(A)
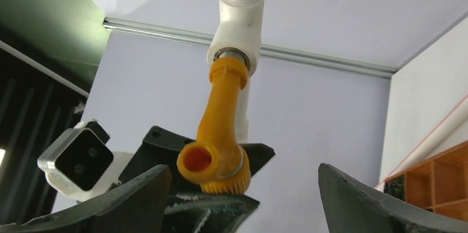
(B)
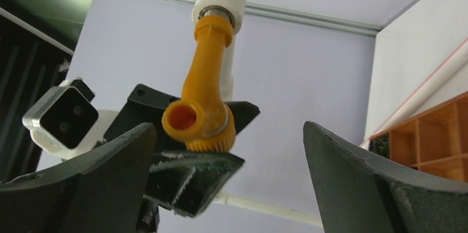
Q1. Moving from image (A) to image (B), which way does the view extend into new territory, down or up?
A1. Down

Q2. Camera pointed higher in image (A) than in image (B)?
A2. Yes

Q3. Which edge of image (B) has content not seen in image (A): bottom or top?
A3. Bottom

